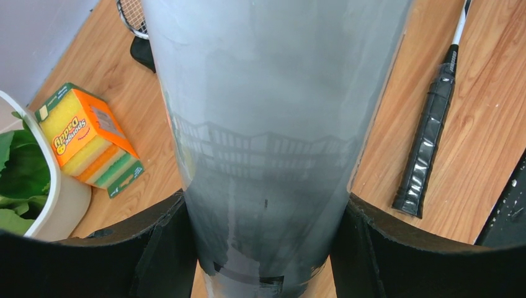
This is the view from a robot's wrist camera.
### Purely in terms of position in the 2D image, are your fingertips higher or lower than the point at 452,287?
higher

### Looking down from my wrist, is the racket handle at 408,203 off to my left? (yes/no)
no

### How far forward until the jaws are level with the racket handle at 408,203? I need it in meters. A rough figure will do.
0.05 m

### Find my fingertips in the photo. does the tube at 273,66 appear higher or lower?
higher

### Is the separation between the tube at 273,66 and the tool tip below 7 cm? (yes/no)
no

